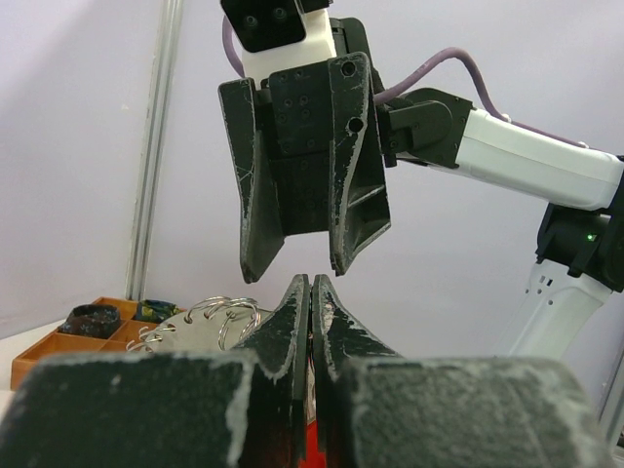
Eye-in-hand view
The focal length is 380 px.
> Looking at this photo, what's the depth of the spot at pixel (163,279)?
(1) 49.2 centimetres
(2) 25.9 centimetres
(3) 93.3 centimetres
(3) 93.3 centimetres
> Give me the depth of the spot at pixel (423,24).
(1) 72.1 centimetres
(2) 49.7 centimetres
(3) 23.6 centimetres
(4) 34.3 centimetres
(1) 72.1 centimetres
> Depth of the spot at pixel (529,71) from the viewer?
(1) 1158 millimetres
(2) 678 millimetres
(2) 678 millimetres
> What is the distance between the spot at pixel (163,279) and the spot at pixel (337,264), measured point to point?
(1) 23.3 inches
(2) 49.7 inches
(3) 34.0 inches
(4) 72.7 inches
(3) 34.0 inches
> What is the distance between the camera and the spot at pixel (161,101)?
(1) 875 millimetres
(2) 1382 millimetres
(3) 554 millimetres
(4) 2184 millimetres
(1) 875 millimetres
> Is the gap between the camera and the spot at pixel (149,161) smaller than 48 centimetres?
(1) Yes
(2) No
(2) No
